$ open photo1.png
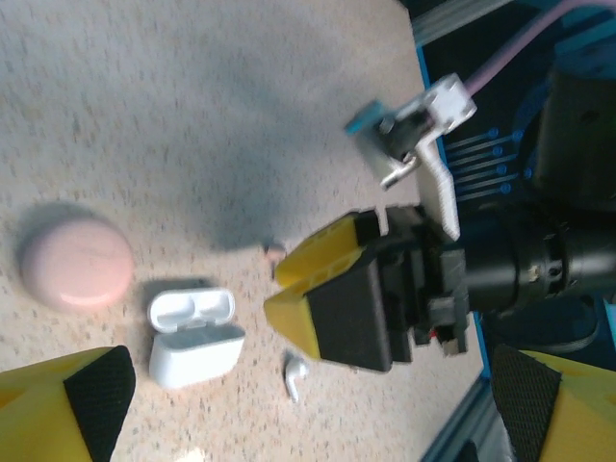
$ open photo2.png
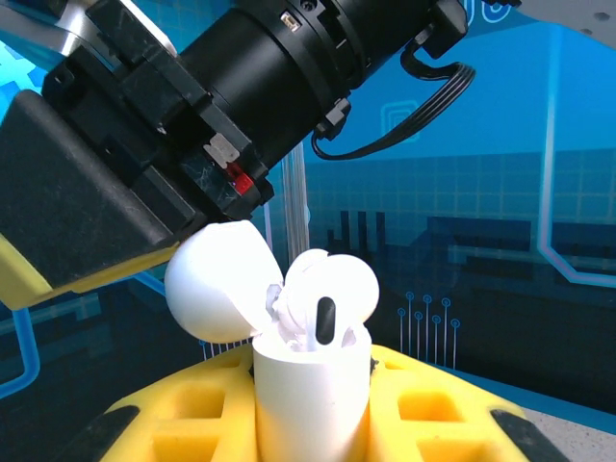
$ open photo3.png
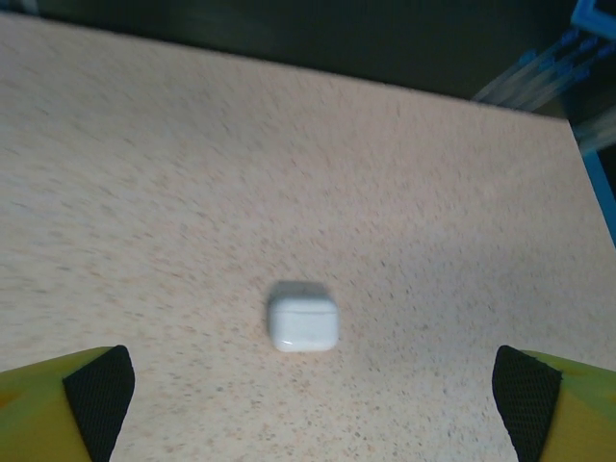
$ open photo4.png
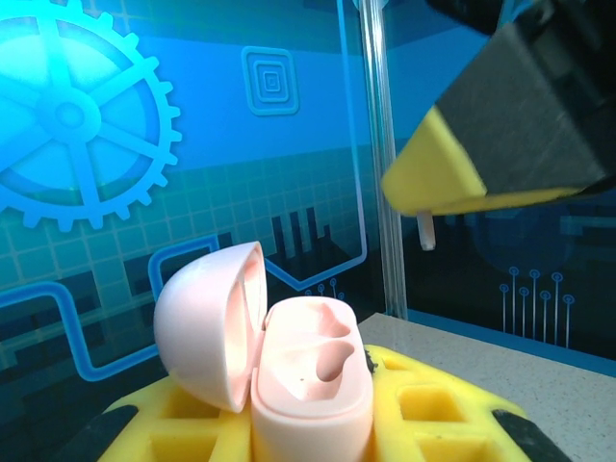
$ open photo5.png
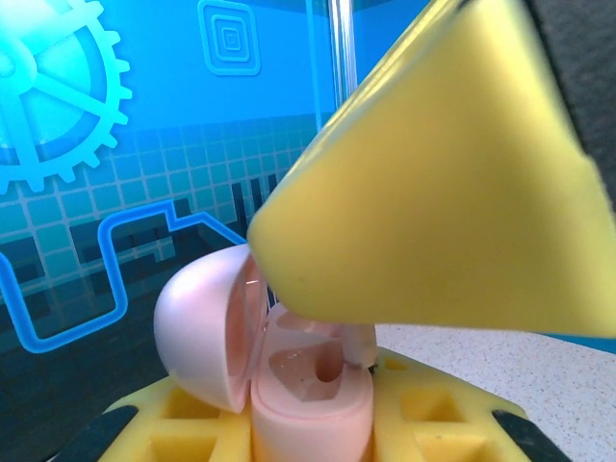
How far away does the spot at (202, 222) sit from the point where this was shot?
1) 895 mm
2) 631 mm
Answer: 2
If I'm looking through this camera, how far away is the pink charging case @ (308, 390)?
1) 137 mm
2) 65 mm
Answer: 2
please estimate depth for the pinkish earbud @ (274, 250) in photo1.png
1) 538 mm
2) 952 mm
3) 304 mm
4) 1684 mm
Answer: 3
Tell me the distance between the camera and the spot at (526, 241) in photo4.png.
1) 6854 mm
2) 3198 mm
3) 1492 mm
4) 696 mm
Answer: 4
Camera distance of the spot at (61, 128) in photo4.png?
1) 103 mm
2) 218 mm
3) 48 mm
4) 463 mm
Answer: 4
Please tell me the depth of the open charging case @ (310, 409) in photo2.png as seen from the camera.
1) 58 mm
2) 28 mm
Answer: 1
